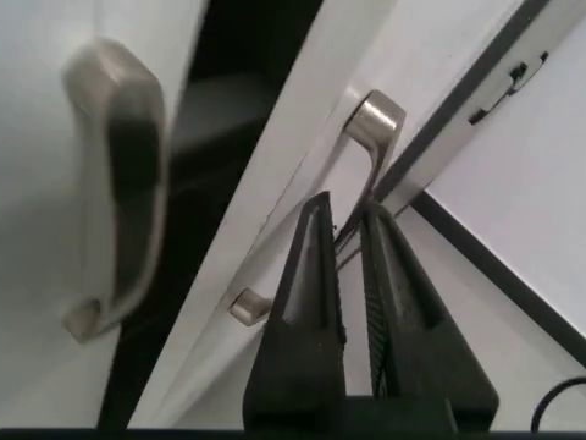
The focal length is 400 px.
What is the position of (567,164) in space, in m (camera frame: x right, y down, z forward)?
(0.670, -0.136, 0.942)

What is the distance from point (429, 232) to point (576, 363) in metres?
0.562

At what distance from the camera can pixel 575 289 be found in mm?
1044

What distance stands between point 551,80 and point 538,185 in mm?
260

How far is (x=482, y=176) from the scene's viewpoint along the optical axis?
107.6 centimetres

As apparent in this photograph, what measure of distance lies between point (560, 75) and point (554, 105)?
69mm

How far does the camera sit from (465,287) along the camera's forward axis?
1172 millimetres

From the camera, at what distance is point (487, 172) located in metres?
1.065

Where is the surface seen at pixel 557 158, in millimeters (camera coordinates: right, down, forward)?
(650, -152, 949)

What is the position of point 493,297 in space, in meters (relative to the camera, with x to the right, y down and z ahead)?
(0.604, 0.234, 1.171)

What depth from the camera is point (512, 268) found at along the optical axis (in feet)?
3.704

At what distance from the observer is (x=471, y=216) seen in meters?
1.140

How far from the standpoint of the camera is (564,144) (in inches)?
36.59

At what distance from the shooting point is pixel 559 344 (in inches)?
44.35

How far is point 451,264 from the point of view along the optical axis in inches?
47.44

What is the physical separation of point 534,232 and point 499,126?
307 mm
